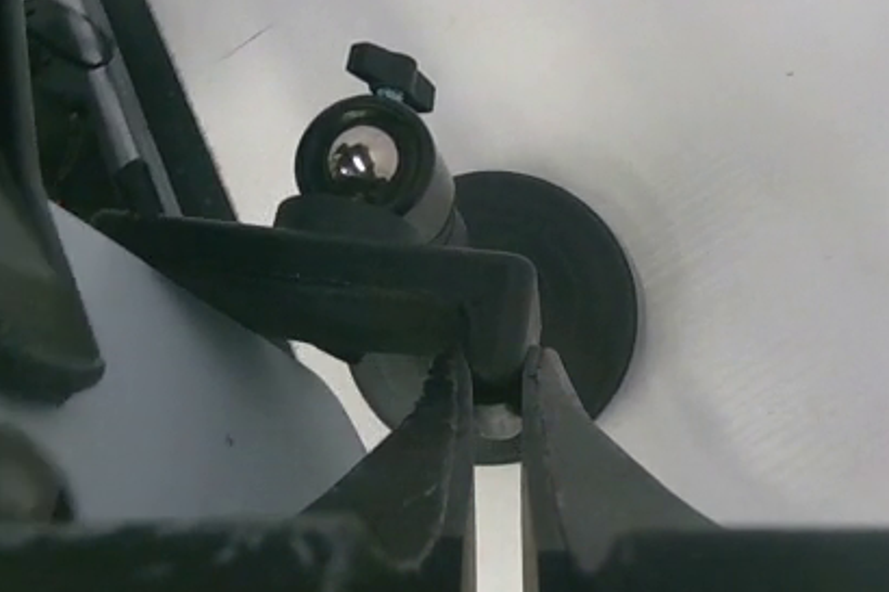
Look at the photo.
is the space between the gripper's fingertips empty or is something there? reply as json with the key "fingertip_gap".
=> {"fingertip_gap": "something there"}
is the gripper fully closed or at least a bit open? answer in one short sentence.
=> the gripper is a bit open, with a narrow gap between its fingers.
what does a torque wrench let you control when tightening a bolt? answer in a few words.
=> how much turning force is applied
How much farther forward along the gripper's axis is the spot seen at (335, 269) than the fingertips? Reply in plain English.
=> 0.005 m.
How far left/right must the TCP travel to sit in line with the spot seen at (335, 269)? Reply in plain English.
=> Estimate: 0.027 m to the left.
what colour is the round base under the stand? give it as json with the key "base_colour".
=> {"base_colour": "black"}
